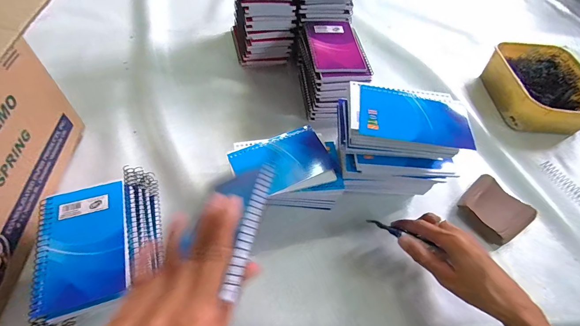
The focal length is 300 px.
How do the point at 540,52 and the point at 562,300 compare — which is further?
the point at 540,52

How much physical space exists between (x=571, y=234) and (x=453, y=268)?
0.283 m

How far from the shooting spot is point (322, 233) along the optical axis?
0.404 m

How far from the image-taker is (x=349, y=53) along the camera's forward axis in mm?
488

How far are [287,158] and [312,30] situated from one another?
0.251 m

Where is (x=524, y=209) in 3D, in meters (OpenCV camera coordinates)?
(0.344, 0.069, 0.439)

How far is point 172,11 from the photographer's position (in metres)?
0.692

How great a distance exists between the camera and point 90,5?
0.697m

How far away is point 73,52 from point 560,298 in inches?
35.55

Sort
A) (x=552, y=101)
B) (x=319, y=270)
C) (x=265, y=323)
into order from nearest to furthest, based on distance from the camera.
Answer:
(x=265, y=323) → (x=319, y=270) → (x=552, y=101)

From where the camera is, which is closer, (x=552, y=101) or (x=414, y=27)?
(x=552, y=101)

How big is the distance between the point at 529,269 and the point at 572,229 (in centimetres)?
11.9

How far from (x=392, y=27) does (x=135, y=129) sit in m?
0.614

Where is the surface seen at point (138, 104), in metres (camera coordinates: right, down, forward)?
(-0.265, -0.103, 0.524)

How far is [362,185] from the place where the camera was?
1.336 feet

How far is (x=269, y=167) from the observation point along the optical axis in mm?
396

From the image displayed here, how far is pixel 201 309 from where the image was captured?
0.570 feet

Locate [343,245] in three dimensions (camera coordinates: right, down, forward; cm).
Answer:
(7.1, 11.0, 40.0)

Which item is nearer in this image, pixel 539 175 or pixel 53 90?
pixel 53 90

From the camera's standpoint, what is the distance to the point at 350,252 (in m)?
0.398

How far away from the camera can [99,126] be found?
48.1 cm

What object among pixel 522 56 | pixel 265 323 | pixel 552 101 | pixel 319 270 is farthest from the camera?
pixel 522 56

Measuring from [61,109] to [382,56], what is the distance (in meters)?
0.598
